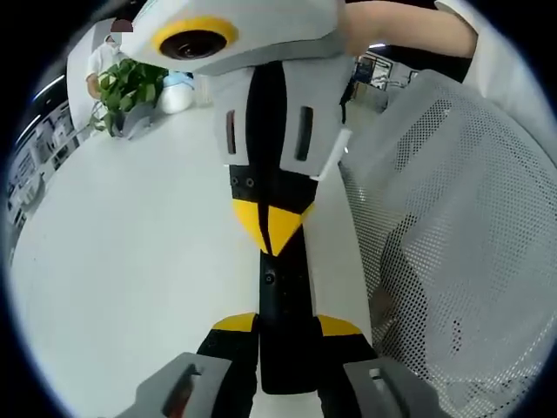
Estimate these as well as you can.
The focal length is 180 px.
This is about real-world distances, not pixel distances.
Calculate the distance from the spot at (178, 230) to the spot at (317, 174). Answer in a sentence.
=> distance from the spot at (178, 230) to the spot at (317, 174) is roughly 15.5 cm
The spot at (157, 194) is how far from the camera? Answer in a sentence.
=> The spot at (157, 194) lies at roughly 19.7 cm from the camera.
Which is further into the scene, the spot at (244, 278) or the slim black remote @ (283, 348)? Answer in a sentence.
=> Of the spot at (244, 278) and the slim black remote @ (283, 348), the one sitting further away is the spot at (244, 278).
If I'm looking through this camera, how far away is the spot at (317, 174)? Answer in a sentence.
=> The camera sees the spot at (317, 174) at a depth of 8.8 cm.
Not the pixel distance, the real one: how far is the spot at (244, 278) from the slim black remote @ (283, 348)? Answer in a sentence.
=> The actual distance between the spot at (244, 278) and the slim black remote @ (283, 348) is close to 7.1 cm.
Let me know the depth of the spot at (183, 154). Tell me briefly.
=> The spot at (183, 154) is at a depth of 25.9 cm.
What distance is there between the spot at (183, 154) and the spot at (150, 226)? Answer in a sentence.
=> The spot at (183, 154) and the spot at (150, 226) are 15.3 cm apart.
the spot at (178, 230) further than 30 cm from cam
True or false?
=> false
